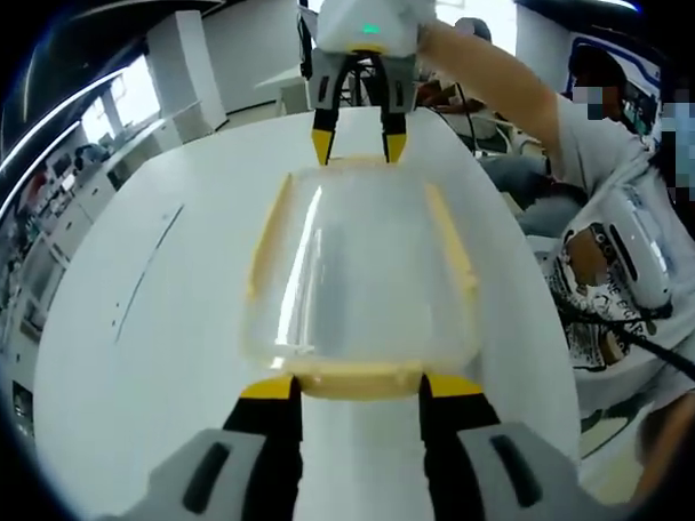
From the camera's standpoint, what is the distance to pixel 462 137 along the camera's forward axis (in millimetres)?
1136

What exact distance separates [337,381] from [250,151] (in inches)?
21.17

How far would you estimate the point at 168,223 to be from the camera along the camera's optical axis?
13.91 inches

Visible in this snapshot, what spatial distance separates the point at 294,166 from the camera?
402 millimetres

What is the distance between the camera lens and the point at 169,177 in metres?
0.504

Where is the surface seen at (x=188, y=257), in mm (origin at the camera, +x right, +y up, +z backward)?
(-225, 5, -287)

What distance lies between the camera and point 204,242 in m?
0.302

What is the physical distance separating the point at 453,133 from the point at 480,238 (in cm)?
34.4

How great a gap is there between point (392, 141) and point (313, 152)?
25.3 centimetres

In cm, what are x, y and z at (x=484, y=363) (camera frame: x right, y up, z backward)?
(11.5, -8.7, -16.7)

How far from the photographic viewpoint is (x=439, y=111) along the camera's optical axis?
44.76 inches

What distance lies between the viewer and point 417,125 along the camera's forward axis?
491 millimetres

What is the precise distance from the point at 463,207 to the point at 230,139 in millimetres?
639

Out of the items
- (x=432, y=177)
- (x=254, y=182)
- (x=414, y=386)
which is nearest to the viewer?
(x=414, y=386)

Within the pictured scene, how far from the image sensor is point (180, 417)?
0.504 ft

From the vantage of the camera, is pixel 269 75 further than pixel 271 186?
Yes

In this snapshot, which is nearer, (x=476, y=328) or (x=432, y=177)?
(x=476, y=328)
